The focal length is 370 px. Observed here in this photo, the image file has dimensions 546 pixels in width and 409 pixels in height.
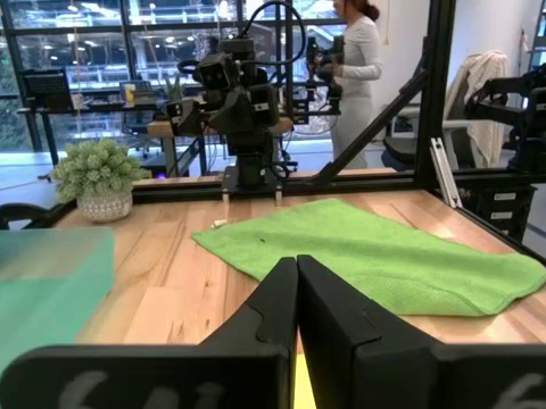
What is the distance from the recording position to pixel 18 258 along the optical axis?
46.4 cm

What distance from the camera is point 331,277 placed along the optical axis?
0.291 feet

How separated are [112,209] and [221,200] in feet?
0.665

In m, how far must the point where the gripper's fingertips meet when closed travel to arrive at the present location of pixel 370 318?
0.044

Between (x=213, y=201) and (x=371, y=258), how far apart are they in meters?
0.340

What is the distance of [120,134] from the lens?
3284 millimetres

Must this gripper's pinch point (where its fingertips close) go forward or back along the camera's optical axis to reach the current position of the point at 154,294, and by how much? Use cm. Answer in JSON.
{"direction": "forward", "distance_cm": 31.1}

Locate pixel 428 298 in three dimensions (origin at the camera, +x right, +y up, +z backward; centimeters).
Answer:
(16.5, -10.0, -39.6)

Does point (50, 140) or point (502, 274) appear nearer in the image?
point (502, 274)

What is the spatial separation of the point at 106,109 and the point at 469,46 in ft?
10.591

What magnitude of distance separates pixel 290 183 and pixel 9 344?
0.521m

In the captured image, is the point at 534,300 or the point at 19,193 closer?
the point at 534,300

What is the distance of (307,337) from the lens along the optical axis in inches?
3.51

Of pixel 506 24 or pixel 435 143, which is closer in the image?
pixel 435 143

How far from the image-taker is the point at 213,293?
0.422 metres

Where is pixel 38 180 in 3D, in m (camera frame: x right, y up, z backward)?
(-2.137, 0.222, -3.251)

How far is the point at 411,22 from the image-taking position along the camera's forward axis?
11.351 feet

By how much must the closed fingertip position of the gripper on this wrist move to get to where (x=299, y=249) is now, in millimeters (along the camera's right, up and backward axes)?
(32, -44, -420)

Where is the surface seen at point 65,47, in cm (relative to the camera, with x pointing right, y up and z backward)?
(-189.2, 143.6, -327.2)

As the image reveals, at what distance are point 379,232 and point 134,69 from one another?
338.5 centimetres

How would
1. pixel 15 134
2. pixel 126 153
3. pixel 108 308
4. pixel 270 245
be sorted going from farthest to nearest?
pixel 15 134 → pixel 126 153 → pixel 270 245 → pixel 108 308

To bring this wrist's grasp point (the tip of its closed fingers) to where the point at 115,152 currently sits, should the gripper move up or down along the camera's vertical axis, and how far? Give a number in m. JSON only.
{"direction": "up", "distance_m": 0.112}

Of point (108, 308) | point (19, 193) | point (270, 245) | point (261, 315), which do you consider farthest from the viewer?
point (19, 193)

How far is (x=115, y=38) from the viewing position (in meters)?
3.259

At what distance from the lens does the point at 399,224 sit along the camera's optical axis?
1.915 feet

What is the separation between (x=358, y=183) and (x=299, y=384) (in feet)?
1.701

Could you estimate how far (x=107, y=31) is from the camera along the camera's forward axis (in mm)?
3240
